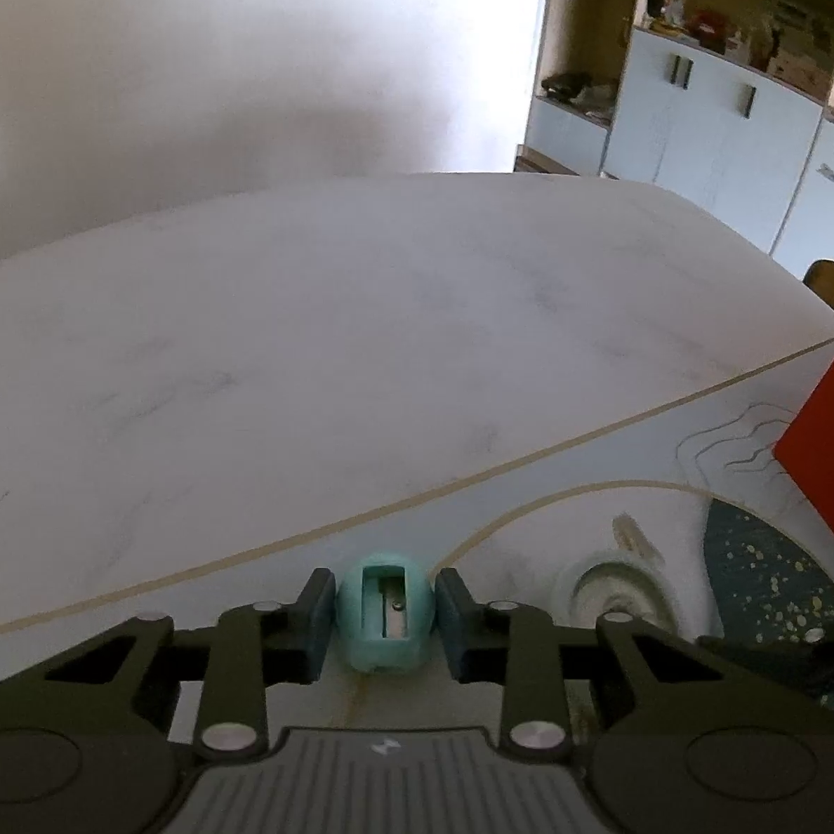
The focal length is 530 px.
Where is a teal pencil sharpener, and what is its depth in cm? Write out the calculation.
Pixel: (383, 604)
Edges: (385, 554), (385, 671)
Size in pixels = 671 - 554 = 117 px
Actual size ≈ 3.2 cm
Depth = focal length · actual size / size in pixels = 530 · 3.2 / 117 = 14.5 cm
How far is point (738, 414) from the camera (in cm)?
24.7
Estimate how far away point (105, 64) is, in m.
0.615
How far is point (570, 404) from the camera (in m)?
0.240
